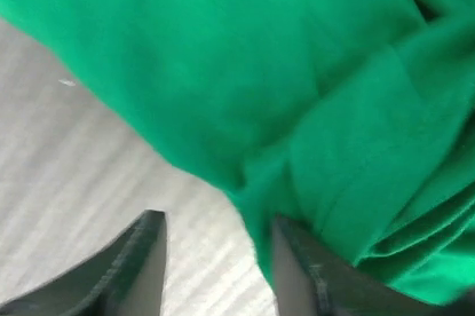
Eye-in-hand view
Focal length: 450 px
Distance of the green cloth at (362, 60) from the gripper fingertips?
7.3 centimetres
